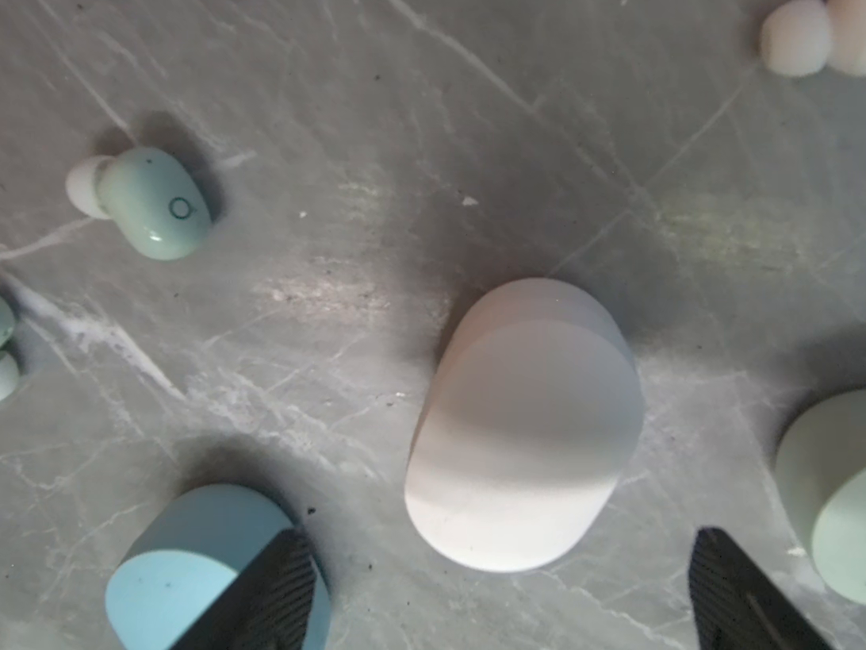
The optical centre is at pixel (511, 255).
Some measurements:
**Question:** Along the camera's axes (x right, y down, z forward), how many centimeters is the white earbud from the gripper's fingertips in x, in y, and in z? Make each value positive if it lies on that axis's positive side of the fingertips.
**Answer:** (6.0, -8.8, -0.6)

